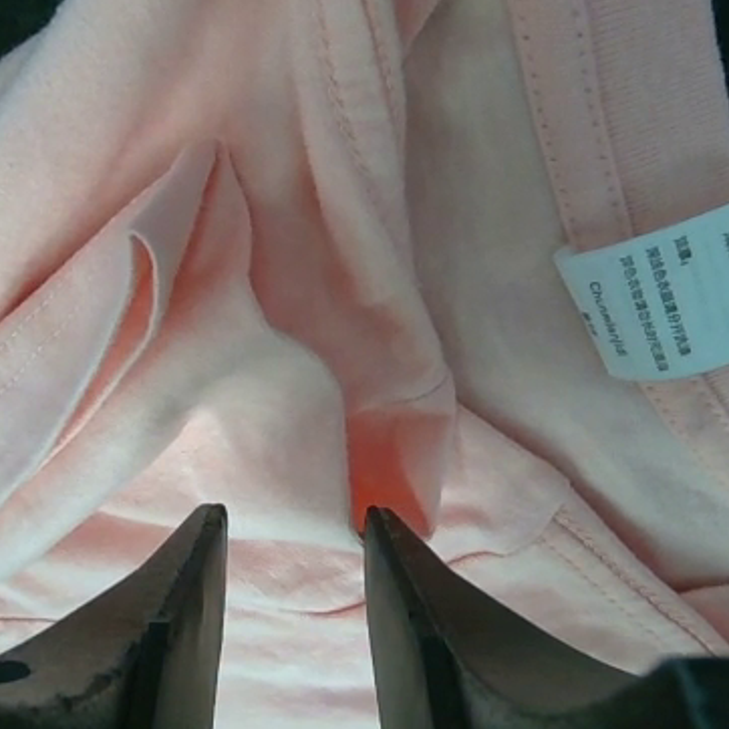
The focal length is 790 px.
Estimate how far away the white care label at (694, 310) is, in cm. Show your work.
Actual span ~ 2.5 cm
Endpoints: (669, 225), (712, 370)
Span in the image = sqrt((712 - 669)**2 + (370 - 225)**2) = 151 px
Distance = focal length * actual span / span in the image = 790 * 2.5 / 151 = 13.1 cm
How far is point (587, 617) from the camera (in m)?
0.179
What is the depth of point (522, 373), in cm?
15.3
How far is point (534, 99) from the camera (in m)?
0.123
